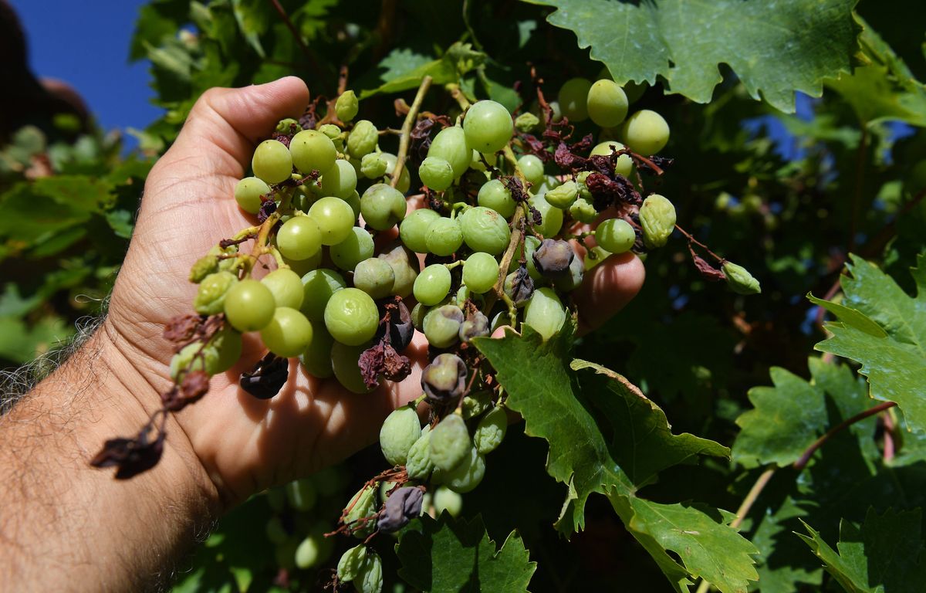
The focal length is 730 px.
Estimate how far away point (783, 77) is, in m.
0.29
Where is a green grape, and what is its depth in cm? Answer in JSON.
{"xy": [399, 435], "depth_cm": 23.1}
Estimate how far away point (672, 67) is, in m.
0.30
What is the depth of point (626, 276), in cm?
27.9
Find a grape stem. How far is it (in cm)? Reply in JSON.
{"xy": [408, 130], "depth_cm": 27.9}
